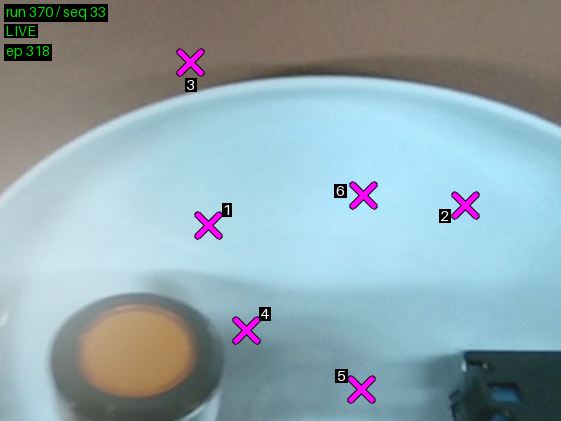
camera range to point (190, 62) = 14.1 centimetres
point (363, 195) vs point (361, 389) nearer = point (363, 195)
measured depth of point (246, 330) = 16.8 centimetres
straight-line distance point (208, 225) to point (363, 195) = 3.4 centimetres
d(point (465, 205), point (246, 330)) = 5.7 centimetres
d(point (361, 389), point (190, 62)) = 8.8 centimetres
